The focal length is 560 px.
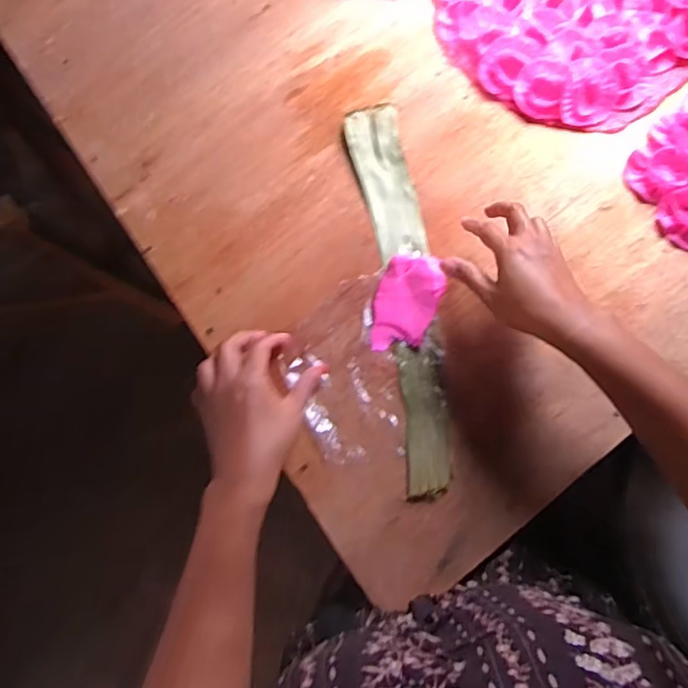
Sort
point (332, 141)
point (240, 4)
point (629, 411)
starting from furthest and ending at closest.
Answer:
point (240, 4), point (332, 141), point (629, 411)

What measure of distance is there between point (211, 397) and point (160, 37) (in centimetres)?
46.3

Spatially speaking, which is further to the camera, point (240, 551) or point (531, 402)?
point (531, 402)

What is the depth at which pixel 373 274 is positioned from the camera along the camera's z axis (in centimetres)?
56.6

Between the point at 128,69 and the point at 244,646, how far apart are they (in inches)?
24.78

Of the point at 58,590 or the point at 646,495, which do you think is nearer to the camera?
the point at 646,495

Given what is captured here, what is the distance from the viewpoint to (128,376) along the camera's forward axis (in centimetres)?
154.8

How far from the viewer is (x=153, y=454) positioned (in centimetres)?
158.7

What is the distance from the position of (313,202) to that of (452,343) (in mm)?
215

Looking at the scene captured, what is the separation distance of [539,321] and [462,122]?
0.28 m

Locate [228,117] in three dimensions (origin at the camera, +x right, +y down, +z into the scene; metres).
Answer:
(-0.131, -0.262, 0.640)

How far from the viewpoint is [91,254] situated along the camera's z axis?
139.5 cm

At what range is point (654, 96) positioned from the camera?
56.5cm

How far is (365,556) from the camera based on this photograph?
506mm

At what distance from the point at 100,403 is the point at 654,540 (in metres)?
1.34

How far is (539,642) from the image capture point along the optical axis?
1.050ft

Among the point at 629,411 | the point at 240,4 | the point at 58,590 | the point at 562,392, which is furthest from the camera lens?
the point at 58,590

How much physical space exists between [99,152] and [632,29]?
61.8 centimetres

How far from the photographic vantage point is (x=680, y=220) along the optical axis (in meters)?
0.52

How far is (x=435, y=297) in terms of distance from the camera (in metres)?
0.54

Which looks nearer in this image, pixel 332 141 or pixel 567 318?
pixel 567 318

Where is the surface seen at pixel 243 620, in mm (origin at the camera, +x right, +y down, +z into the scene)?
(-73, 209, 459)

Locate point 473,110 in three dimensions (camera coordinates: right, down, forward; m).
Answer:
(0.147, -0.264, 0.596)
